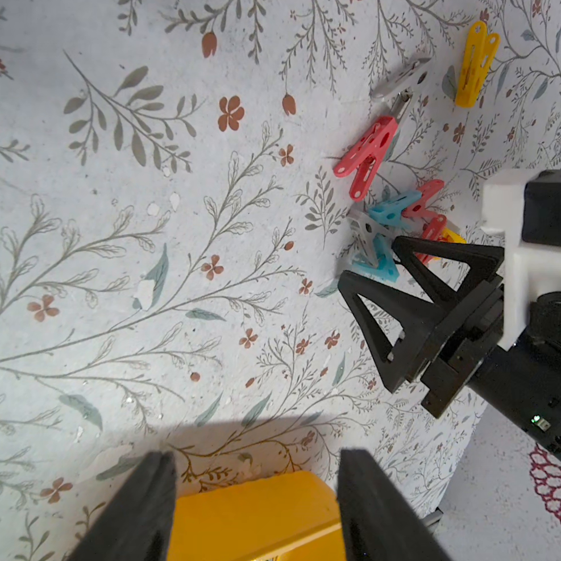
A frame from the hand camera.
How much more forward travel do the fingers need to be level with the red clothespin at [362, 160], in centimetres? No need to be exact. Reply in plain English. Measured along the approach axis, the fingertips are short of the red clothespin at [362, 160] by 19 cm.
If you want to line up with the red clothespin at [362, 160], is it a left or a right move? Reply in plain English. In the photo, the red clothespin at [362, 160] is found to the right of the gripper.
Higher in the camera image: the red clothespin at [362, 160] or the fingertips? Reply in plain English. In the camera image, the red clothespin at [362, 160] appears higher than the fingertips.
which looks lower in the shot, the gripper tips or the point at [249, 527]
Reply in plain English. The point at [249, 527] is lower in the shot.
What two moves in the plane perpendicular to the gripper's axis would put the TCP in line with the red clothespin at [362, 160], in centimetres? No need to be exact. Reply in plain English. Aligning the claw with the red clothespin at [362, 160] in gripper coordinates takes 6 cm right and 3 cm up.
